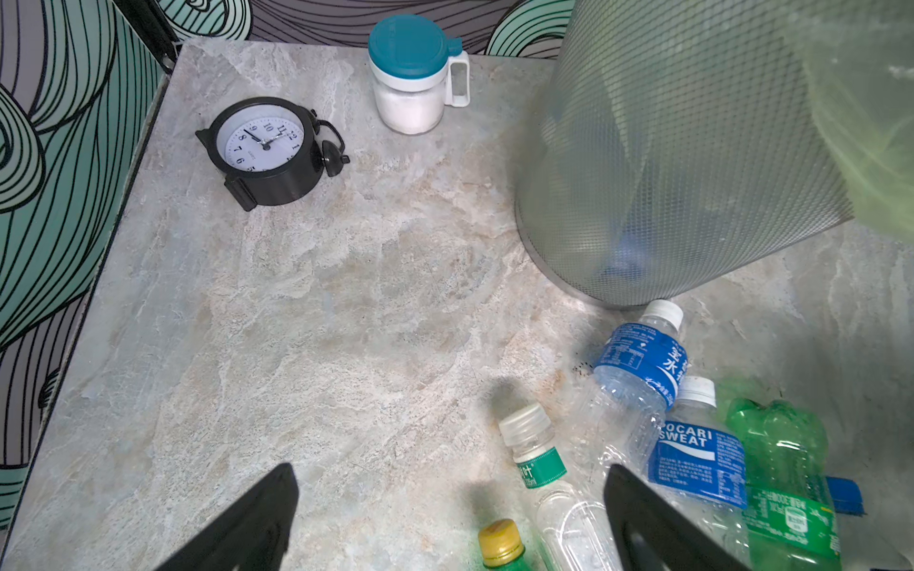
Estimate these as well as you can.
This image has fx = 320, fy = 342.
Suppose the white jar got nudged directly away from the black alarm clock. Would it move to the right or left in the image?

right

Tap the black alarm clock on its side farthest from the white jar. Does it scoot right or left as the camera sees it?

right

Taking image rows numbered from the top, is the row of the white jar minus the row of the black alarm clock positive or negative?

negative

